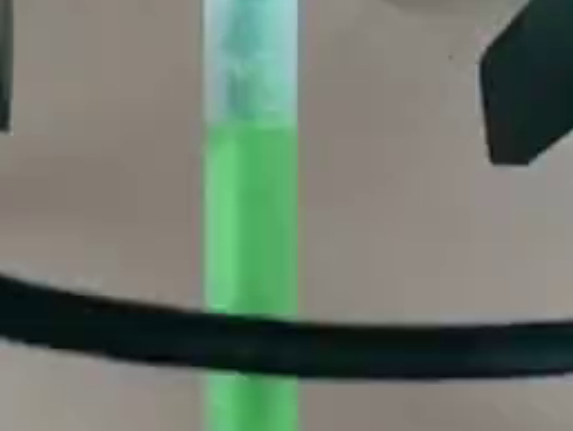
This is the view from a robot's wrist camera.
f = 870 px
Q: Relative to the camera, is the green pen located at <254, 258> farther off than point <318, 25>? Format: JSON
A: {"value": false}
